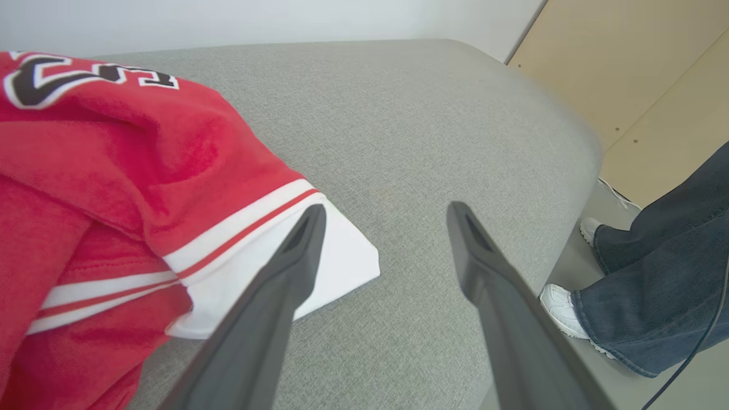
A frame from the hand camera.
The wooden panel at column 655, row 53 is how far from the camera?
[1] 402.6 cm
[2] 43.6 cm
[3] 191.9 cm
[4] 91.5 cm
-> [4]
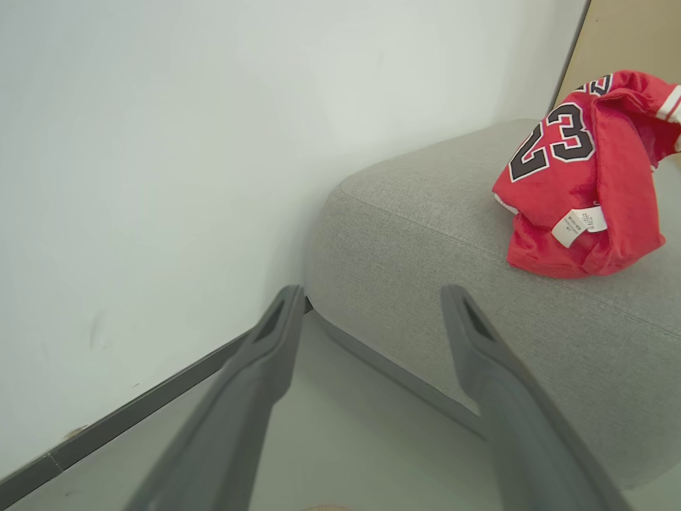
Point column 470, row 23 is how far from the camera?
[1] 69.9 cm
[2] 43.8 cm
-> [1]
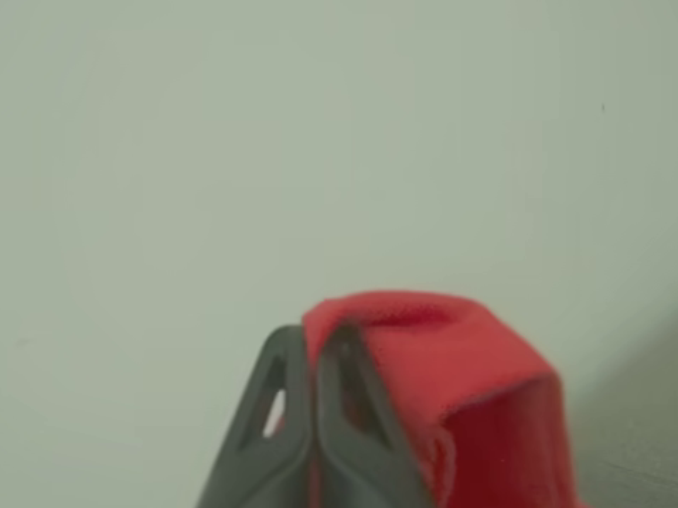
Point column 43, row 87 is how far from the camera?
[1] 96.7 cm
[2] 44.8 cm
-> [2]
